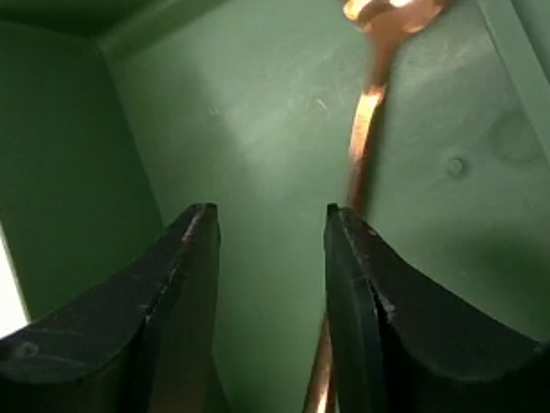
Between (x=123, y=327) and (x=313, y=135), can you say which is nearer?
(x=123, y=327)

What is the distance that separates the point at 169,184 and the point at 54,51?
0.187ft

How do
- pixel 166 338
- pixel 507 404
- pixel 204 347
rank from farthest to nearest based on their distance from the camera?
pixel 204 347, pixel 166 338, pixel 507 404

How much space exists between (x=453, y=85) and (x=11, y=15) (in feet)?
0.431

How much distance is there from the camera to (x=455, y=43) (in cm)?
19.0

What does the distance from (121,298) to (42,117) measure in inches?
5.11

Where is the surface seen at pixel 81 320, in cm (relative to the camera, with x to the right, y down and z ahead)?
(-2.3, 1.4, 8.7)

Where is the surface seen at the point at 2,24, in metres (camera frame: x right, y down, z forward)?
(-0.082, -0.055, 0.206)

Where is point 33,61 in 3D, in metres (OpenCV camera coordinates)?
(-0.074, -0.044, 0.211)

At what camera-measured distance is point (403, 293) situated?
9.5 cm

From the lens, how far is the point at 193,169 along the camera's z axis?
0.768 ft

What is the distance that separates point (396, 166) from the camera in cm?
20.4

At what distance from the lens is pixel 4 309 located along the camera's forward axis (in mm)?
443

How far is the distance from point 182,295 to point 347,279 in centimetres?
2.4

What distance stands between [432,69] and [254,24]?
0.192 feet

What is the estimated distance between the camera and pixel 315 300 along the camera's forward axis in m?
0.221

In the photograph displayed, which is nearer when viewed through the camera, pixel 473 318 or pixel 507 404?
pixel 507 404

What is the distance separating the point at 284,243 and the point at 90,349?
148 mm

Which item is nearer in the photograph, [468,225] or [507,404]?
[507,404]

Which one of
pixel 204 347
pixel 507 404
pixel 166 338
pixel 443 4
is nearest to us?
pixel 507 404

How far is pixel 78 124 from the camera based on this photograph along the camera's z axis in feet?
0.723

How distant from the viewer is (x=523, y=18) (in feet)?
0.391

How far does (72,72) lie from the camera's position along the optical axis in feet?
0.739
